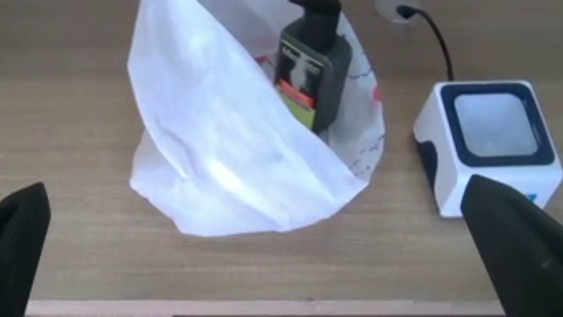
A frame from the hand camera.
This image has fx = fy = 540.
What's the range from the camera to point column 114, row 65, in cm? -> 57.5 centimeters
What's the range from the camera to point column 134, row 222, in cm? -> 45.4 centimeters
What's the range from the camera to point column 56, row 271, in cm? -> 41.6 centimeters
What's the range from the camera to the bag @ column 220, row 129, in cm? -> 41.8 centimeters
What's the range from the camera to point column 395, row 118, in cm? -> 57.0 centimeters
